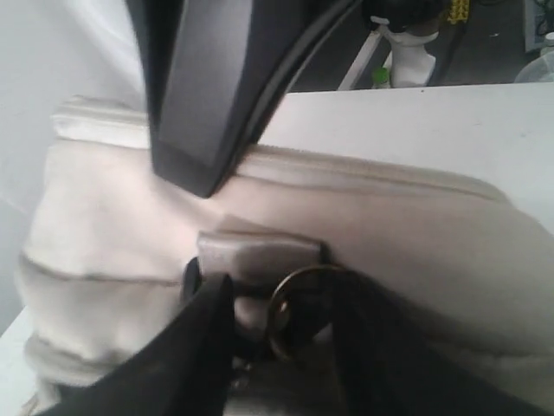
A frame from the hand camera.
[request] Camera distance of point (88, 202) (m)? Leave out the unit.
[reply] 0.134
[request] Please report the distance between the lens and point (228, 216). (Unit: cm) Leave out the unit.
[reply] 11.7
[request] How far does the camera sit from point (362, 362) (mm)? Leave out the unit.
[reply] 87
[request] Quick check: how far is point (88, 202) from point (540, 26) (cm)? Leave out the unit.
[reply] 173.9
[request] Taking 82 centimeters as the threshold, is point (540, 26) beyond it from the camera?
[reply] yes
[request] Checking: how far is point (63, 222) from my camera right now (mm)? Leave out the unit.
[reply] 138
